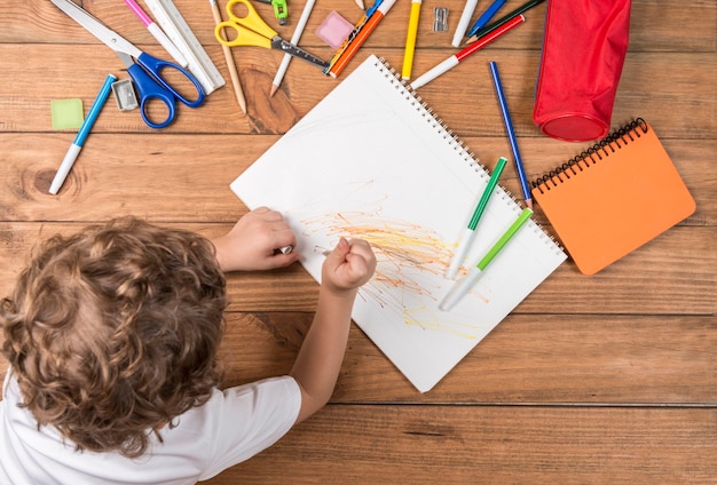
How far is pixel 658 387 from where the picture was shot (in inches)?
30.0

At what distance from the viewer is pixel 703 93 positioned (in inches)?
30.6

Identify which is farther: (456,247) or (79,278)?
(456,247)

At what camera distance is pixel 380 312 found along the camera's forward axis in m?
0.74

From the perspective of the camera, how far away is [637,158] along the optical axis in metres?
0.76

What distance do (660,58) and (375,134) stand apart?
1.19 feet

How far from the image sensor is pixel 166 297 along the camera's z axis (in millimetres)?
506

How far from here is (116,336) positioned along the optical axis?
48 centimetres

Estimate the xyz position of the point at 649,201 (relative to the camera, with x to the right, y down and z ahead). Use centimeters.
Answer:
(34, -5, 75)

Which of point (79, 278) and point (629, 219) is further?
point (629, 219)

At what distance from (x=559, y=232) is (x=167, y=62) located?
0.51 m

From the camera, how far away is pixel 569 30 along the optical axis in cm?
71

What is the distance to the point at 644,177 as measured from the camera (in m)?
0.75

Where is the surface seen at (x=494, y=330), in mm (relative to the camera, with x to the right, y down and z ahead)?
(161, 104, 759)

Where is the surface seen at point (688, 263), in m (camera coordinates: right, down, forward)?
(0.40, 0.03, 0.77)

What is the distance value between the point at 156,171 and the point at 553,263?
48 cm

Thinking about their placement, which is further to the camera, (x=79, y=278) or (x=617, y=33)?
(x=617, y=33)

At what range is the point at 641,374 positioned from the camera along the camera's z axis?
76 centimetres

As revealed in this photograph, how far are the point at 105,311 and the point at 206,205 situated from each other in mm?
293

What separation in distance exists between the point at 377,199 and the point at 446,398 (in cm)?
25

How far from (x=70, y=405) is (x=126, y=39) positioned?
46 cm
